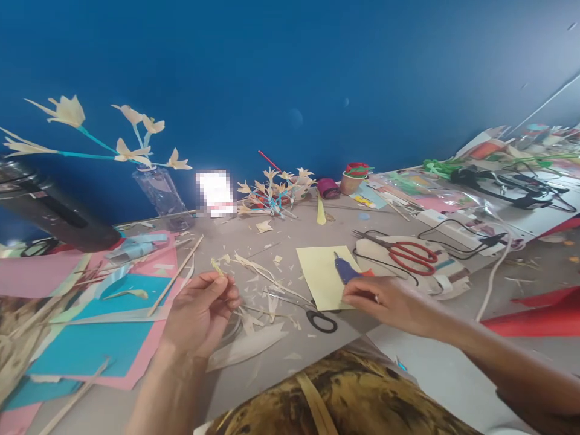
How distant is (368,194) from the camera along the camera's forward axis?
697 millimetres

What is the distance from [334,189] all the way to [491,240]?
15.99 inches

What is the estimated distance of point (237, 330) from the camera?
1.005 feet

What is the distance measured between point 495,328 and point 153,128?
1.30m

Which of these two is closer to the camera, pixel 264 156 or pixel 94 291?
pixel 94 291

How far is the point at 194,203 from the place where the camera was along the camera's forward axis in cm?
44.0

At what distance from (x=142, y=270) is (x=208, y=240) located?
15.1cm

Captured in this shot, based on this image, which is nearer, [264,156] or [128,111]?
[128,111]

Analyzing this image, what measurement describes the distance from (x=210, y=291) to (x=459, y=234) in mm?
627

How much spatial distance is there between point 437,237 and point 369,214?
0.18 meters

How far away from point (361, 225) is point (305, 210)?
0.17 meters

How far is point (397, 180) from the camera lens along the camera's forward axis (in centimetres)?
78.4

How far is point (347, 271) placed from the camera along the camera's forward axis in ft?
1.36

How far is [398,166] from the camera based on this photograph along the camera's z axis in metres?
0.87

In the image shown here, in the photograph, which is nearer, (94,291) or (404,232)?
(94,291)

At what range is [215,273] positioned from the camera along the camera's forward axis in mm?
268

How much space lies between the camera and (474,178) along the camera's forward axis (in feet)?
2.61

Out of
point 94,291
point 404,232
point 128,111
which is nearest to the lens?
point 128,111

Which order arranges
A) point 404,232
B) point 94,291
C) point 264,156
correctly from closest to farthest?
point 94,291, point 264,156, point 404,232

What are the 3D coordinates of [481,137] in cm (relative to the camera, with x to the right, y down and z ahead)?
(79.3, -44.5, 86.8)

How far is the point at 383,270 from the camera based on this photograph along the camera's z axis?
42.2 cm

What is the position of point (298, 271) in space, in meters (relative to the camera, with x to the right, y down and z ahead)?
(0.017, 0.154, 0.413)

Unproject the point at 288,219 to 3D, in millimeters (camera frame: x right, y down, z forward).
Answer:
(-7, 8, 542)
